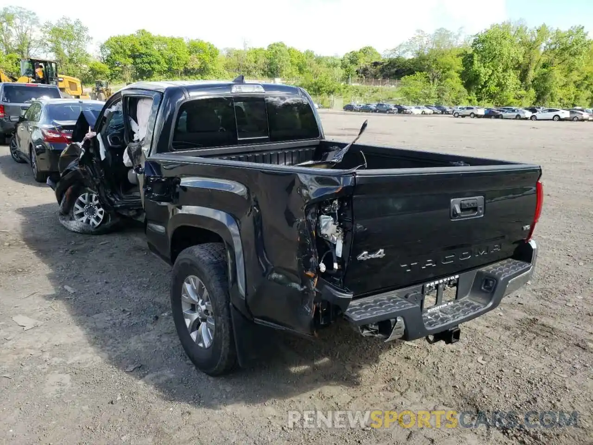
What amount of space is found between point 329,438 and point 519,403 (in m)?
1.28

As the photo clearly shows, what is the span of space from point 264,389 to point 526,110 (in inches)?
2202

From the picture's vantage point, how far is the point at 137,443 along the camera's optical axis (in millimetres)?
2621

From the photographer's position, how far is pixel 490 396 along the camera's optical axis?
9.94ft

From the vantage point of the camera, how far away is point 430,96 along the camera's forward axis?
244 feet

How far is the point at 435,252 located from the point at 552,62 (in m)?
90.7

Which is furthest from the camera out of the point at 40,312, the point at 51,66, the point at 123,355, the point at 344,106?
the point at 344,106

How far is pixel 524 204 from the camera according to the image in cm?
322

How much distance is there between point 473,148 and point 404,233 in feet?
52.8

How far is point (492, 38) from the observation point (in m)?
76.4

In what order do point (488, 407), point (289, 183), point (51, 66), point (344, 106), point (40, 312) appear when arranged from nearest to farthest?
1. point (289, 183)
2. point (488, 407)
3. point (40, 312)
4. point (51, 66)
5. point (344, 106)

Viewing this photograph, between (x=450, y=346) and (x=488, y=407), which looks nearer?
(x=488, y=407)

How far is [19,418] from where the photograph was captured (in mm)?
2811

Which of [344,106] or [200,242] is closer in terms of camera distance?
[200,242]

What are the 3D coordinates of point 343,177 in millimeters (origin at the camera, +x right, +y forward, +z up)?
(235, 2312, 228)

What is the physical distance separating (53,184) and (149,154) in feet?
12.2

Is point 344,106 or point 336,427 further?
point 344,106

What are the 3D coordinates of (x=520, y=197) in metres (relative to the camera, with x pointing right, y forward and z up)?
(1.55, 3.17, 0.17)

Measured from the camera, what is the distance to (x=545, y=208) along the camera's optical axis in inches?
319

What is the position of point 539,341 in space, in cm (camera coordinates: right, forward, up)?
(196, 369, -95)

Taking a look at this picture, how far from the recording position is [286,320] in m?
2.60

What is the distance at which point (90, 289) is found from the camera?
4684 mm

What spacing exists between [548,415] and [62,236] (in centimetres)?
596
